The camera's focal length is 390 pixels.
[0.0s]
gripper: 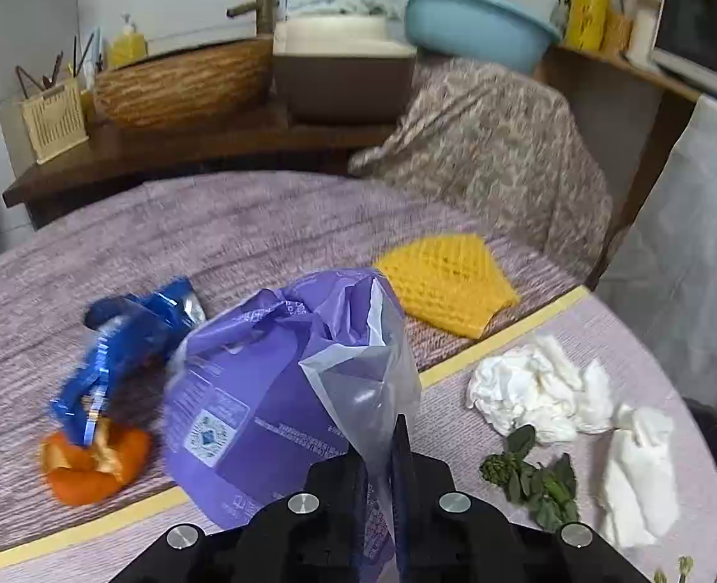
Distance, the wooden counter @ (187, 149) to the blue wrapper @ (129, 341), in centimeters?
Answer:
52.2cm
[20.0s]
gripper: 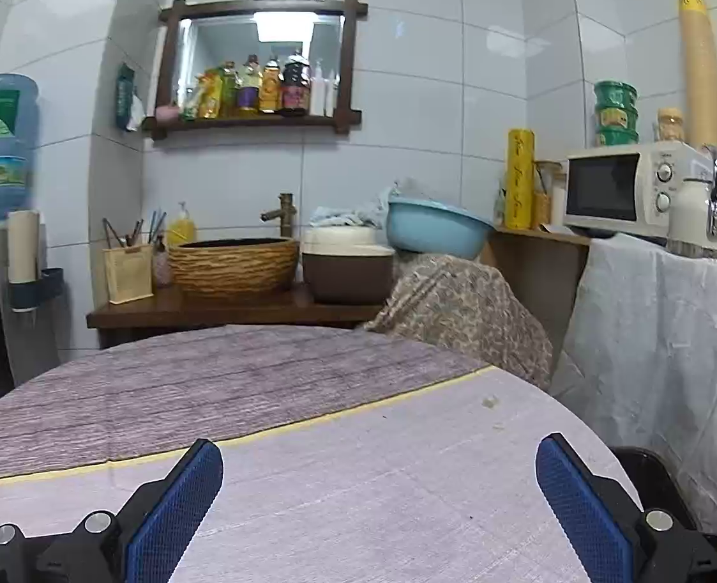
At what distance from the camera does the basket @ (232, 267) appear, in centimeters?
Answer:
94.1cm
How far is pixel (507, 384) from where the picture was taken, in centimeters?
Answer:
51.4cm
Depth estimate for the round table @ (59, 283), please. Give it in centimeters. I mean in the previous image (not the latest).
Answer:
29.4cm
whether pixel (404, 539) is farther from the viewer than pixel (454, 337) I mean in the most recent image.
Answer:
no
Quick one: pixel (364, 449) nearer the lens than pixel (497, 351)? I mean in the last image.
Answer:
yes
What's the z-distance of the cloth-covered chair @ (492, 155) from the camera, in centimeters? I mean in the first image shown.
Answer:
66.1cm
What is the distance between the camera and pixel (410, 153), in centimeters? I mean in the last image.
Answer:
138.6cm
